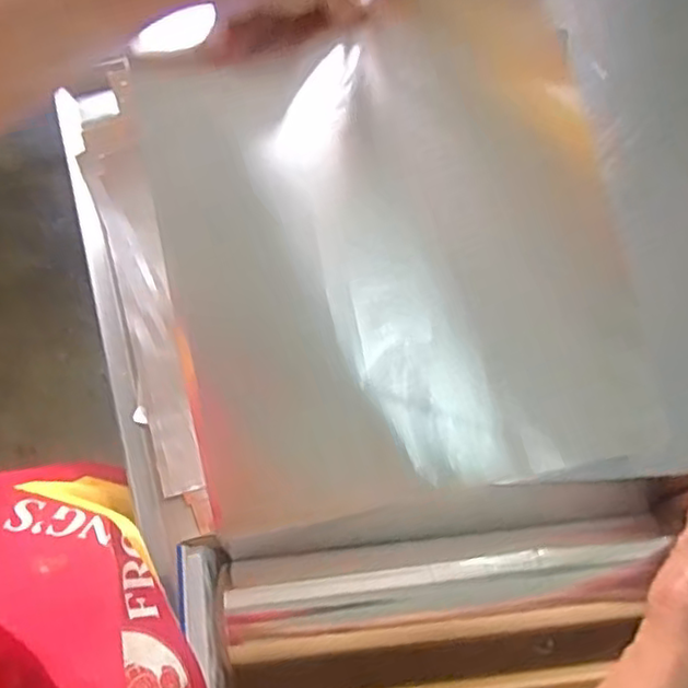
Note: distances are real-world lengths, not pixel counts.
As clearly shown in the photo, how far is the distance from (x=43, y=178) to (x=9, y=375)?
41.6 centimetres

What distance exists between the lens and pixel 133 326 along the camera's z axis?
593mm

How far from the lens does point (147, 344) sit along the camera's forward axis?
588mm

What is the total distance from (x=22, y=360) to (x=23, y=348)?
0.96 inches

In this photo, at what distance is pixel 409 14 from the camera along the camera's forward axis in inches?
19.26

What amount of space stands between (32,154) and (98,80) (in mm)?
888

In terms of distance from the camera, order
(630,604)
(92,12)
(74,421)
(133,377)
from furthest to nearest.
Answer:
(74,421)
(133,377)
(630,604)
(92,12)

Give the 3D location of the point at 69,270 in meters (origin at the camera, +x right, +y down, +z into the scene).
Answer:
(-0.560, -0.146, 1.428)

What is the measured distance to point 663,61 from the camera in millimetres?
673

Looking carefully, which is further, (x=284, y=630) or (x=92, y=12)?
(x=284, y=630)

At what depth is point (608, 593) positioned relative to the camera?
1.462 feet

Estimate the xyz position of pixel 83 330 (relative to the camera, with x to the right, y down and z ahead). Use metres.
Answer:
(-0.520, -0.023, 1.388)

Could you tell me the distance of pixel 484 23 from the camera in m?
0.461

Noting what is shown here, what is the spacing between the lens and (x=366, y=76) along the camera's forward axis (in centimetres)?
52.1

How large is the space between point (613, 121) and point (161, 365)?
47.0 centimetres

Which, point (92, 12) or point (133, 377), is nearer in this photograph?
point (92, 12)

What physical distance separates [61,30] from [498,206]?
285 mm

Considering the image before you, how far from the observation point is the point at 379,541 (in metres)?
0.474

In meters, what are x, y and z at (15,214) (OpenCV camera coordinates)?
(-0.687, -0.266, 1.471)

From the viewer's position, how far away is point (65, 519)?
0.335 metres

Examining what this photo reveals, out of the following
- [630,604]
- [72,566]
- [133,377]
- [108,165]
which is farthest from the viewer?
[108,165]

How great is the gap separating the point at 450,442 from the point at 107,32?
0.314m

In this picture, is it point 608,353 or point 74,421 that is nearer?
point 608,353
